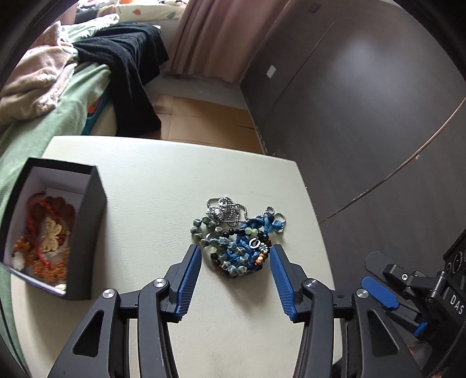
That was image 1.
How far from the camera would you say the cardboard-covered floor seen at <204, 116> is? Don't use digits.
nine hundred eighty-four millimetres
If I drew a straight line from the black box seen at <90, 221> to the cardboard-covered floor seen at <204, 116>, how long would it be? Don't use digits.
one thousand eighteen millimetres
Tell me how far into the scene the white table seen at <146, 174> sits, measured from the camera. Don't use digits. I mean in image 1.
one hundred ninety-six millimetres
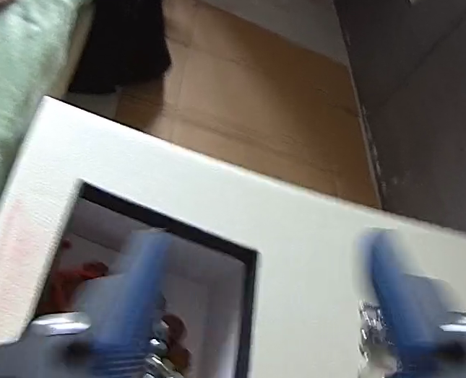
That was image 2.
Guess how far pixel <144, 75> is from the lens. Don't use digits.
eight hundred eighty-five millimetres
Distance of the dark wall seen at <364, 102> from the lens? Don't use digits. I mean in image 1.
four hundred twenty-eight millimetres
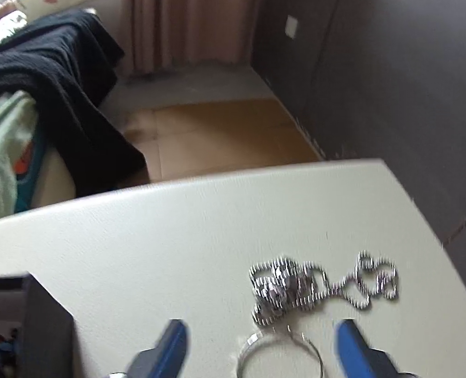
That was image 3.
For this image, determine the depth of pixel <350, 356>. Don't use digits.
eighty millimetres
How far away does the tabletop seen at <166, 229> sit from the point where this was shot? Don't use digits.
one hundred ninety-six millimetres
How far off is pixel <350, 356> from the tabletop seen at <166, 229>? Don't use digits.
one hundred forty-nine millimetres
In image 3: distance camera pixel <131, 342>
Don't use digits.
one hundred thirty-eight millimetres
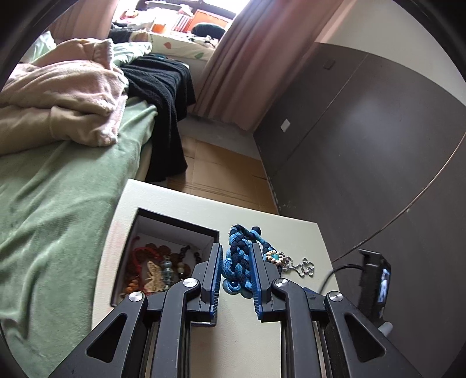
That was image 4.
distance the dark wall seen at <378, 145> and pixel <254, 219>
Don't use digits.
six hundred sixty-seven millimetres
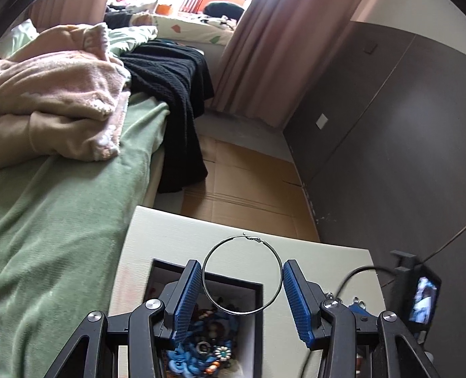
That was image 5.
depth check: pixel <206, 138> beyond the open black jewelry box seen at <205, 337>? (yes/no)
yes
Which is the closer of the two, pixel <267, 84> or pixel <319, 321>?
pixel <319, 321>
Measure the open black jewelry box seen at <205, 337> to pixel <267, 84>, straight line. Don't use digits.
one thousand four hundred sixty-nine millimetres
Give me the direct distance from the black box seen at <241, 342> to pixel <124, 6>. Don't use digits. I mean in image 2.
five hundred eighty-four millimetres
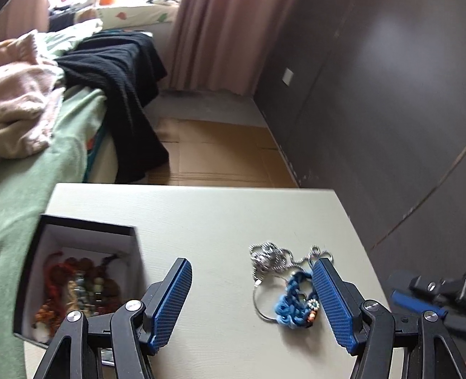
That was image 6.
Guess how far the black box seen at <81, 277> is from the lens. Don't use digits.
one hundred forty-four millimetres
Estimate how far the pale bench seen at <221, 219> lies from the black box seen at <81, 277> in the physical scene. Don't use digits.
one hundred sixty-nine millimetres
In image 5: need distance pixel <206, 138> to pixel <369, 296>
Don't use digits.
one thousand one hundred thirty-five millimetres
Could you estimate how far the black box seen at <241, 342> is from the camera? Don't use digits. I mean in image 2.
two hundred ten millimetres
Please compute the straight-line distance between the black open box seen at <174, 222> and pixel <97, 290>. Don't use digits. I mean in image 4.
one hundred thirty-one millimetres
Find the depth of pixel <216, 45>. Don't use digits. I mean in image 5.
one thousand one hundred seventy-four millimetres
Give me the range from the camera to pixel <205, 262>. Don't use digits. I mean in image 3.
one hundred seventy-nine millimetres
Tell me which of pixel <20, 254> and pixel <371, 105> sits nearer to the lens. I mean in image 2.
pixel <20, 254>
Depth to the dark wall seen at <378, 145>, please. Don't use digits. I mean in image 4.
five hundred forty-three millimetres
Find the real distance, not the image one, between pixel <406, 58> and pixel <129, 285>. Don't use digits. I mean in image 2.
one thousand two hundred five millimetres
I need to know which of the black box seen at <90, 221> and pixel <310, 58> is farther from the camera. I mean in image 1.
pixel <310, 58>
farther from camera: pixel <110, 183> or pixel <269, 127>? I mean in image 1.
pixel <269, 127>
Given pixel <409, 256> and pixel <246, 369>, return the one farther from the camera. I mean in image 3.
pixel <409, 256>
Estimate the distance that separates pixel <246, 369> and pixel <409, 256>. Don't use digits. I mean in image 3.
one hundred fifty-three millimetres
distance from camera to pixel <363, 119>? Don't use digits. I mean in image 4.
six hundred eighteen millimetres
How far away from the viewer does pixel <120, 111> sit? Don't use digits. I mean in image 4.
three hundred forty-two millimetres
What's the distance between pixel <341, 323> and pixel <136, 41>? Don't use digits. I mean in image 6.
one thousand eighty-eight millimetres
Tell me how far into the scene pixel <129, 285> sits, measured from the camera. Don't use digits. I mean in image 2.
ninety-nine millimetres
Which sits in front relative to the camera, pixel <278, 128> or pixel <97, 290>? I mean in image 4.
pixel <97, 290>
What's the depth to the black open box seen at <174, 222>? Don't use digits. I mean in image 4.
one hundred ninety-eight millimetres
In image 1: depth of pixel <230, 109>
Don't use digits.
one thousand one hundred twenty-eight millimetres
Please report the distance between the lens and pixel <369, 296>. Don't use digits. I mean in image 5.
two hundred sixty-six millimetres
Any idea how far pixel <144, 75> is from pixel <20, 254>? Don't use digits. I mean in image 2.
seven hundred fifteen millimetres
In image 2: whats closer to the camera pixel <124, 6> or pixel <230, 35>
pixel <124, 6>
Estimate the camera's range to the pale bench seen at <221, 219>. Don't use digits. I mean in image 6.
two hundred sixty-one millimetres
